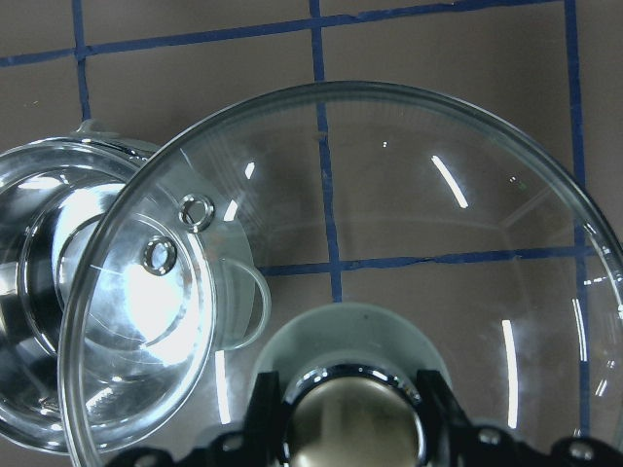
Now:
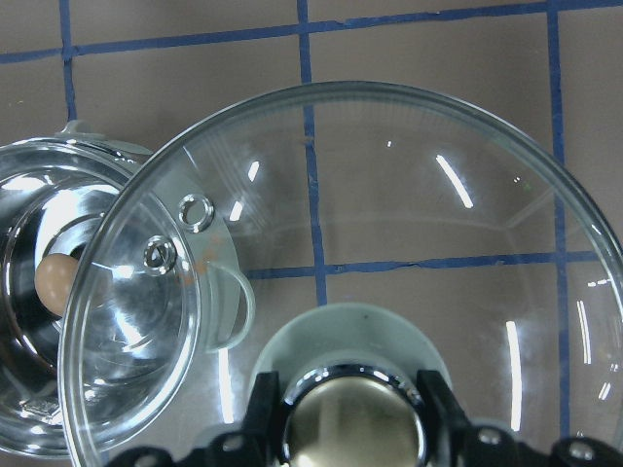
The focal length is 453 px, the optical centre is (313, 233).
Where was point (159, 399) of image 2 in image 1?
[176, 396]
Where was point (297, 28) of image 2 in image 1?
[309, 23]
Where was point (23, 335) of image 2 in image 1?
[41, 333]
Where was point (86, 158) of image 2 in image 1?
[101, 156]
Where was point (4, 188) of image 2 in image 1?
[21, 187]
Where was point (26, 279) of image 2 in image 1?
[43, 278]
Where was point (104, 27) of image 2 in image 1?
[117, 26]
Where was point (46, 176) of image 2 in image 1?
[62, 175]
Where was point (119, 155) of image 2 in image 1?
[133, 153]
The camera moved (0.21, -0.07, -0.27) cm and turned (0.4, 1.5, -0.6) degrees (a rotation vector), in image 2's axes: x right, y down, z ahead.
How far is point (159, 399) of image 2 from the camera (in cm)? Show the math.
In image 1: (176, 396)
Lens distortion: small
With the camera's turn undone = (176, 396) rotated by (-0.4, -1.5, 0.6) degrees = (161, 399)
Parallax in x = 161 - 159 = 2 px, too small to triangulate
Depth ~ 34.0 cm
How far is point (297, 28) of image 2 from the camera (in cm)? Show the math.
In image 1: (309, 23)
Lens distortion: small
With the camera's turn undone = (309, 23) rotated by (-0.4, -1.5, 0.6) degrees = (299, 27)
Parallax in x = 299 - 297 = 2 px, too small to triangulate
Depth ~ 44.3 cm
